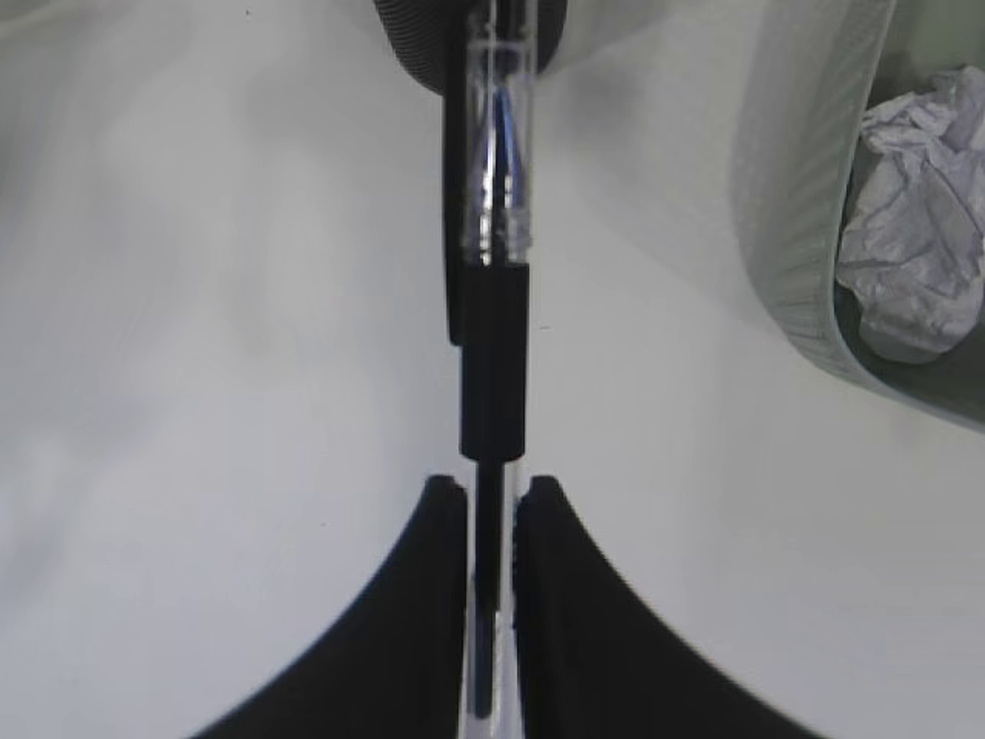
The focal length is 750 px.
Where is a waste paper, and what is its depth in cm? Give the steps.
Position in the image: (924, 216)
Edges: (909, 93), (909, 362)
Apparent size = 362 - 93 = 269 px
Physical size ≈ 10.4 cm
Distance = focal length * physical size / apparent size = 750 * 10.4 / 269 = 29.0 cm
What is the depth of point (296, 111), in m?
0.336
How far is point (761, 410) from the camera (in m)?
0.325
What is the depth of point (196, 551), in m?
0.336
